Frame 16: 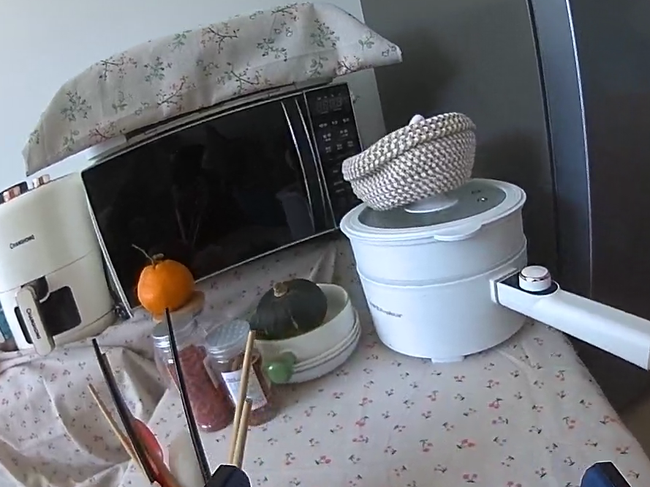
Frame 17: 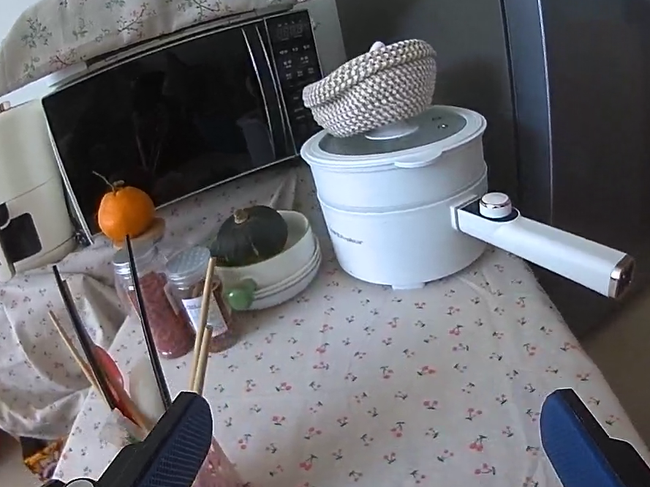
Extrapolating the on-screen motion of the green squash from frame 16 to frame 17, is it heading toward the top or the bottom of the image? the top
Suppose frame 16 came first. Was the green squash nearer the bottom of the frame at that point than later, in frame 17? yes
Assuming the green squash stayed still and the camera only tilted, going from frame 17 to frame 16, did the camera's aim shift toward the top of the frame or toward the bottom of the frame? toward the top of the frame
